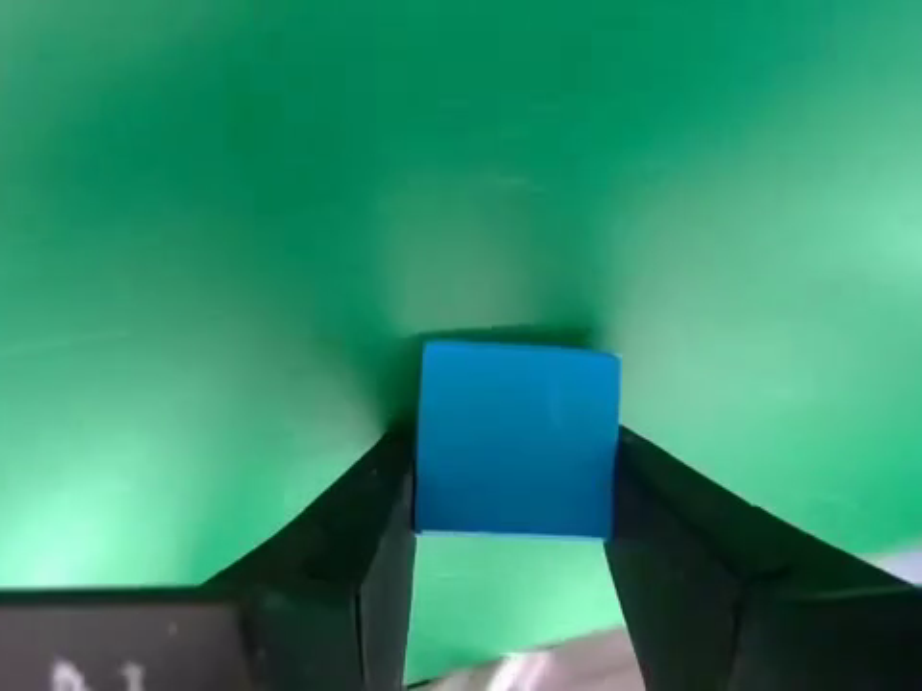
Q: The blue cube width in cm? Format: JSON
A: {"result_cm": 2.9}
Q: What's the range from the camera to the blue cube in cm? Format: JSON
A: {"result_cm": 9.1}
